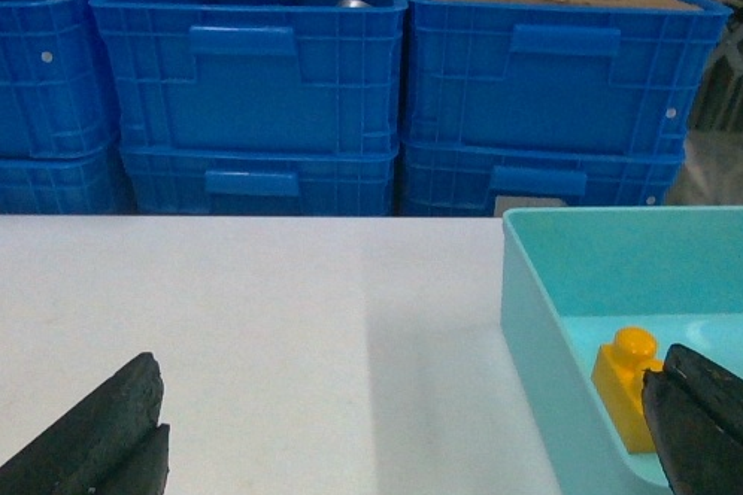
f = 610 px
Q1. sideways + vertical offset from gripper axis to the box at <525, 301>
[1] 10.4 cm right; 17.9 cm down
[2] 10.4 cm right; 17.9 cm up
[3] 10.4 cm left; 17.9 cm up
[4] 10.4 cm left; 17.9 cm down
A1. [1] 10.4 cm right; 17.9 cm down

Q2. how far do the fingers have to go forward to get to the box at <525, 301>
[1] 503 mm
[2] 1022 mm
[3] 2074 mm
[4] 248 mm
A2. [4] 248 mm

